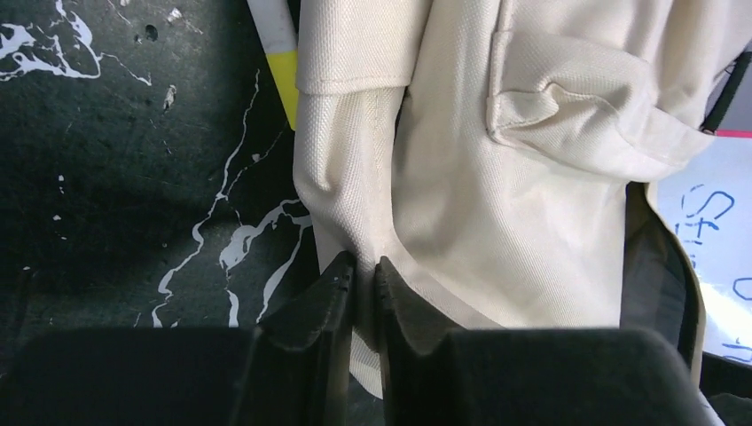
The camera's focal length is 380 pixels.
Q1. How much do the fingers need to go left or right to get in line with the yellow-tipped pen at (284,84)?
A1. 2.9 centimeters to the left.

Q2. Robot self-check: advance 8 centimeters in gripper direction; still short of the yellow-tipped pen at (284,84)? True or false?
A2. False.

